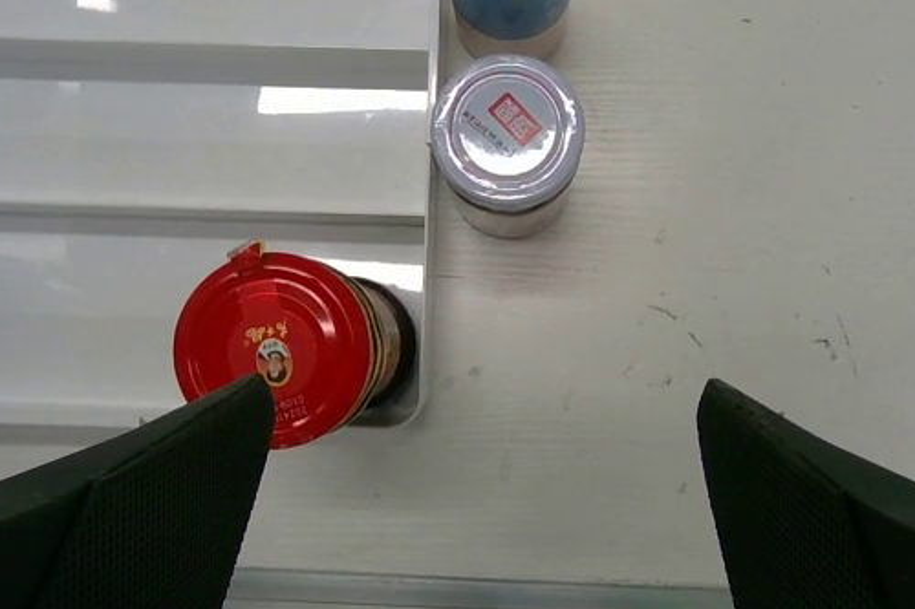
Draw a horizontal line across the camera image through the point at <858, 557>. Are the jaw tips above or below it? Above.
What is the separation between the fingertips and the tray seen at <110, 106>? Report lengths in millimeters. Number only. 331
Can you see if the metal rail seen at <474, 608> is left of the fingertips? Yes.
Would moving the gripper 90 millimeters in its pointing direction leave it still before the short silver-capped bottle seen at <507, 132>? Yes.
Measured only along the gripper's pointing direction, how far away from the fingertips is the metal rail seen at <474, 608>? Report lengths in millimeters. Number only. 36
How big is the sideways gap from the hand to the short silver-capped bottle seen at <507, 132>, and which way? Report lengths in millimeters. 3 right
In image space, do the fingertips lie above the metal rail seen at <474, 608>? Yes.
